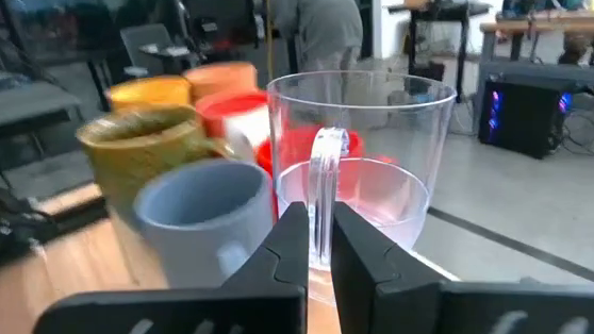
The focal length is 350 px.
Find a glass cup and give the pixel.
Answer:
(355, 169)

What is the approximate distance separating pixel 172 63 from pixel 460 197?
2.121 metres

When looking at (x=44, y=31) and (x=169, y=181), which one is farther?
(x=44, y=31)

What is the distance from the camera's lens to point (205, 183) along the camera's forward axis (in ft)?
0.863

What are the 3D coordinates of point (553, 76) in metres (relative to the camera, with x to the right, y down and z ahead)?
(1.802, -0.642, 2.444)

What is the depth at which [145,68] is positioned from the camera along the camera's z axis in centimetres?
309.2

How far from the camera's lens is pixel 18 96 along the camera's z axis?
3.607 ft

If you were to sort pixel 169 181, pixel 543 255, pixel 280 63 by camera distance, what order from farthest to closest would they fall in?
pixel 280 63 → pixel 543 255 → pixel 169 181

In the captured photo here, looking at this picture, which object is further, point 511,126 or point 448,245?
point 511,126

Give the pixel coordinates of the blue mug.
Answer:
(211, 217)

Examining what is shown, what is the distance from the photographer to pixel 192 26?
216.0cm

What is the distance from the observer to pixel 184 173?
25.8 cm

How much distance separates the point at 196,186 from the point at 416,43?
3.735 m

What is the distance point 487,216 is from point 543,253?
326 millimetres

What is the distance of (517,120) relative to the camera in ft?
8.189

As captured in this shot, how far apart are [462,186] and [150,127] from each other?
7.196 ft

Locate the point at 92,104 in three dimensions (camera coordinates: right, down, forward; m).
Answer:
(-2.043, -0.621, 3.347)

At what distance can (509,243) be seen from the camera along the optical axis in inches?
66.61

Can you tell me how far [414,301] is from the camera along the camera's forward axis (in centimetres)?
4.5
